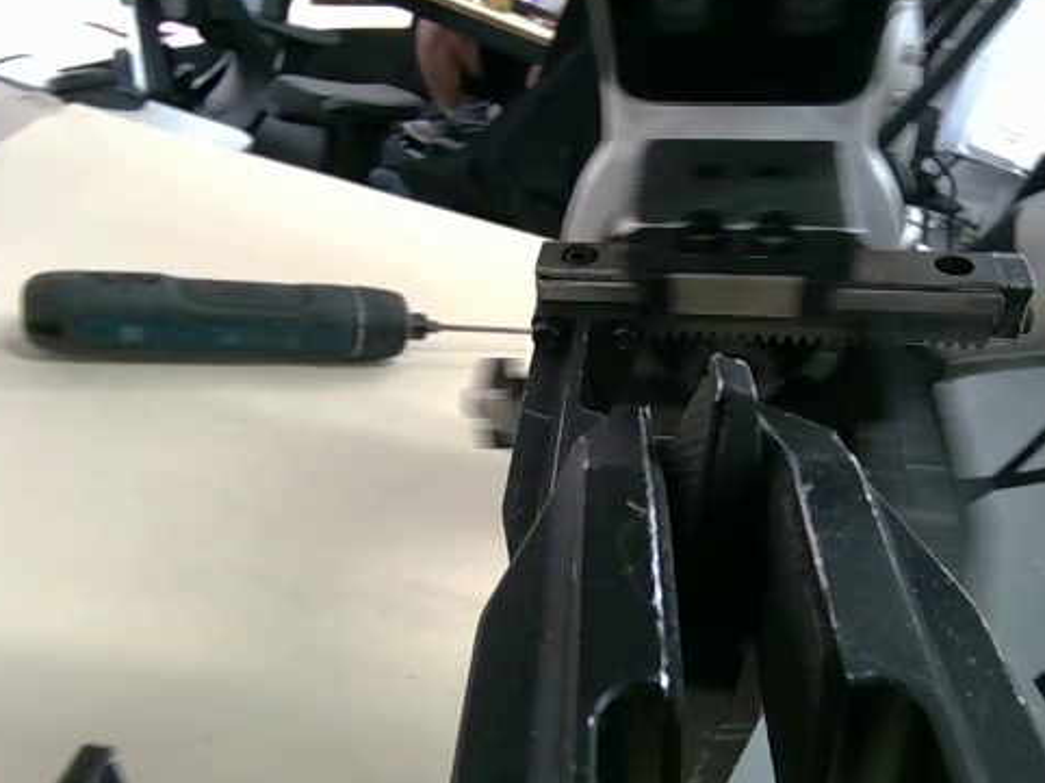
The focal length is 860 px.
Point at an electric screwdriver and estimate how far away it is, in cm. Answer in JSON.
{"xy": [220, 317], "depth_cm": 39.1}
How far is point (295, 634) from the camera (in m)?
0.288
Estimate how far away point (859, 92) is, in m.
0.140
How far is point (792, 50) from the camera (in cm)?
13.4
